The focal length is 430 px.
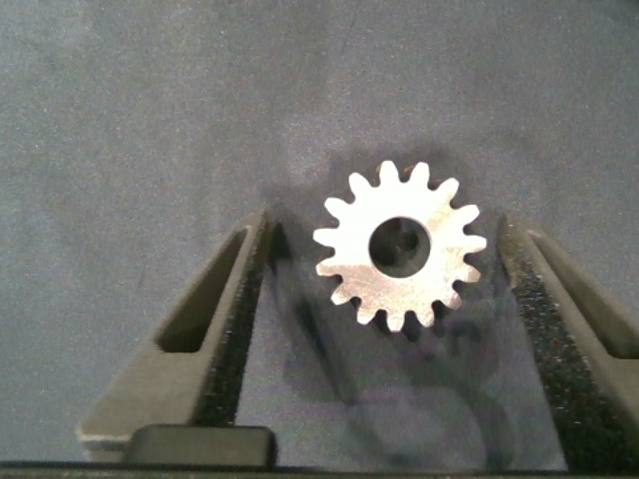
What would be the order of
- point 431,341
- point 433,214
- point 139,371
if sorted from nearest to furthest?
point 139,371
point 433,214
point 431,341

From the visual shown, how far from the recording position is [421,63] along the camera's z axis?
121 millimetres

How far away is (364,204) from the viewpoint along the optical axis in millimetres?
109

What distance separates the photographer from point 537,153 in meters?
0.121

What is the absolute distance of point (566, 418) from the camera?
81 mm

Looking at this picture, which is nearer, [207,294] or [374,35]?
[207,294]

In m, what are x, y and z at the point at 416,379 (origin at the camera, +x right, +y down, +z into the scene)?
(0.029, 0.043, 0.129)

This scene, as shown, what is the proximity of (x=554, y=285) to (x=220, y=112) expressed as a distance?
98mm

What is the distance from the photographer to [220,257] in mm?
103

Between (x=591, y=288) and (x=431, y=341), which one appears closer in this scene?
(x=591, y=288)

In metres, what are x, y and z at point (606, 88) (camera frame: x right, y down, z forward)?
(0.083, -0.044, 0.118)

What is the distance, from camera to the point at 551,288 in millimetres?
89

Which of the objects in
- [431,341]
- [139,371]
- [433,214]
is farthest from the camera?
[431,341]

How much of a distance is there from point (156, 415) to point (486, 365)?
97 mm

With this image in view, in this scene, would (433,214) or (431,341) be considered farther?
(431,341)

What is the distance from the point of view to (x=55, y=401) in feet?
0.446

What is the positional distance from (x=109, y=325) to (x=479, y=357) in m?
0.111

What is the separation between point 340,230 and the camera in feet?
0.360

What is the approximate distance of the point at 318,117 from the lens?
0.124 m

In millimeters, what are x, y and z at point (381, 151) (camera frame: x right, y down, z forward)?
(18, -25, 123)

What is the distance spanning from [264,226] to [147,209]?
1.45 inches
